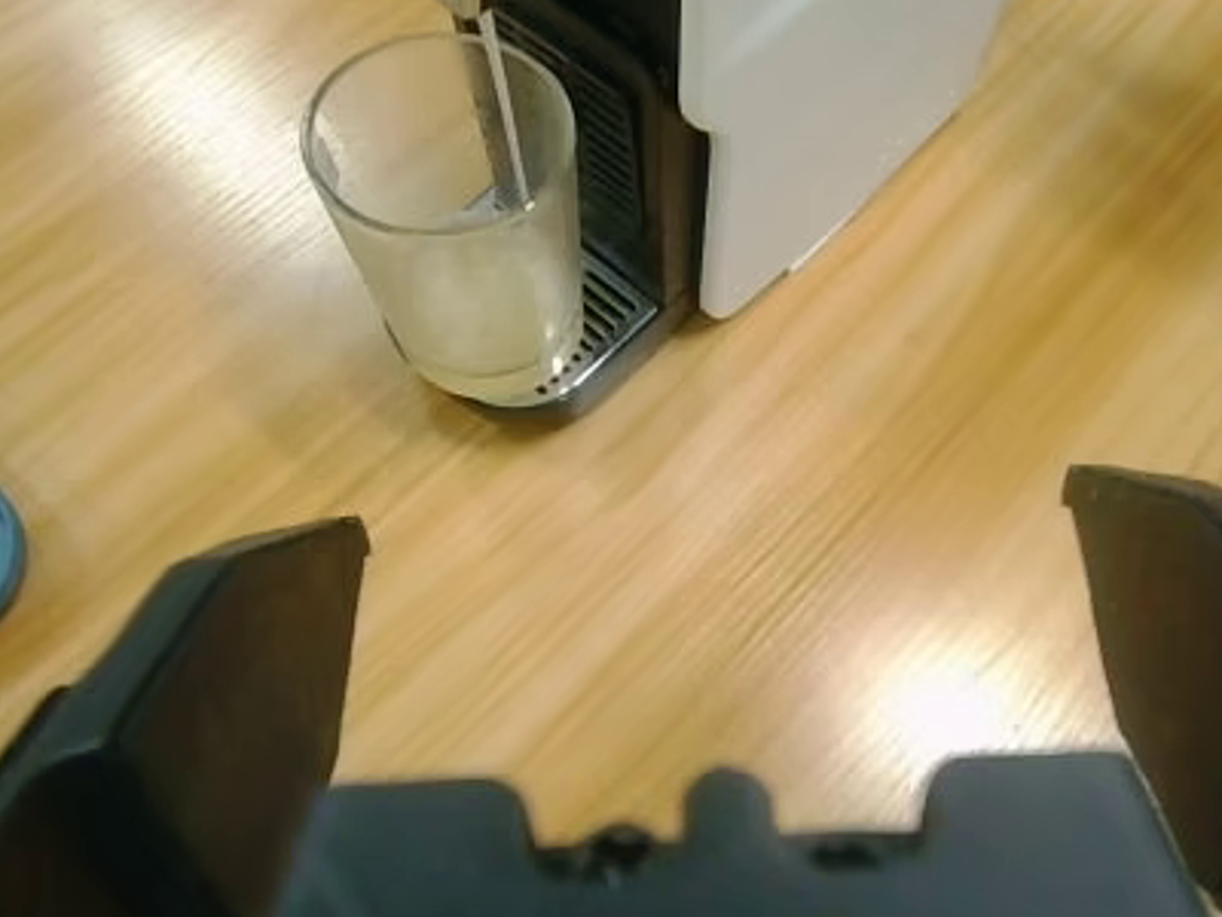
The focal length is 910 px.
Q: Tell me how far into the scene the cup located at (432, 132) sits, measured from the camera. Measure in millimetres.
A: 285 mm
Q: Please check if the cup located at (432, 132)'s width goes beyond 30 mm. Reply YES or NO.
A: YES
